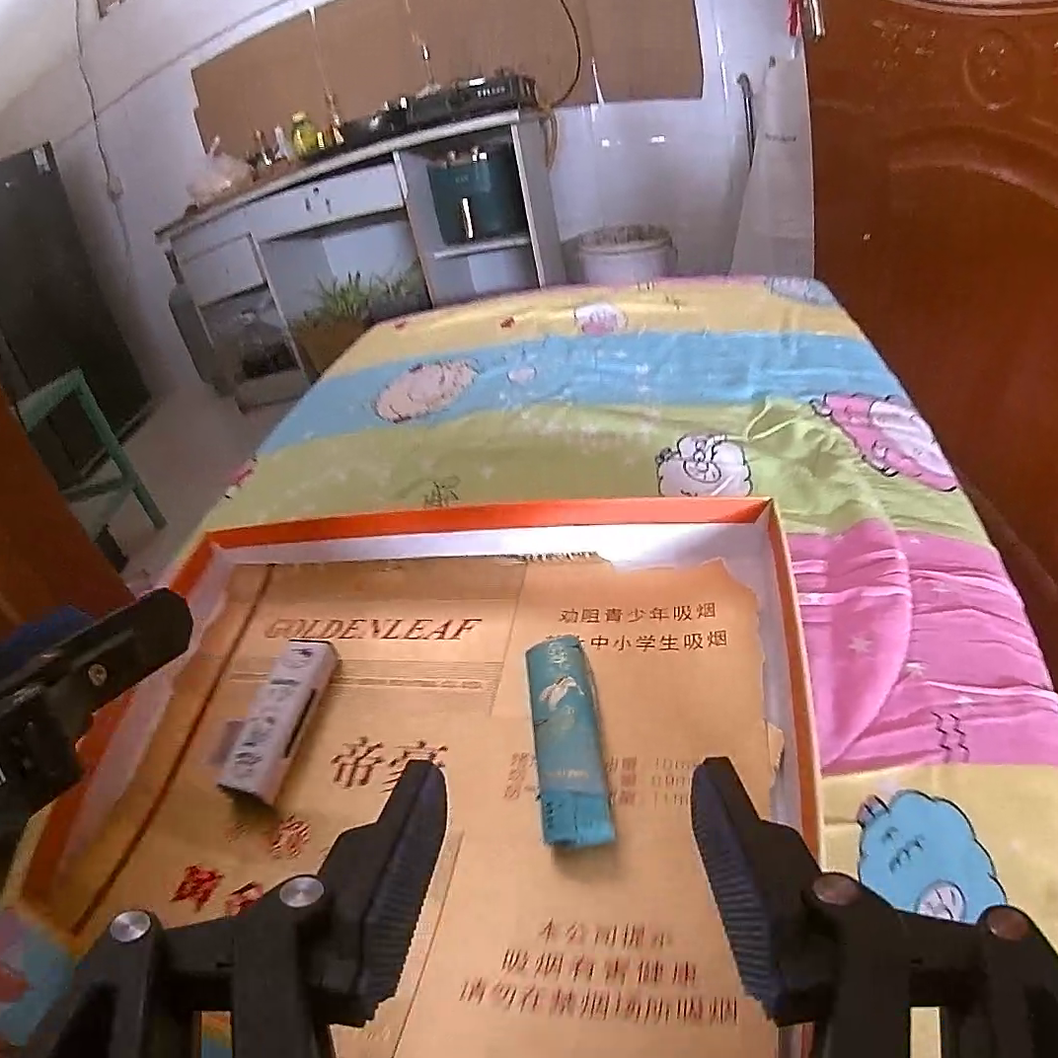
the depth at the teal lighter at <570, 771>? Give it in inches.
Somewhere near 7.6 in.
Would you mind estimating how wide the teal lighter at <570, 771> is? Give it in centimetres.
2.2 cm
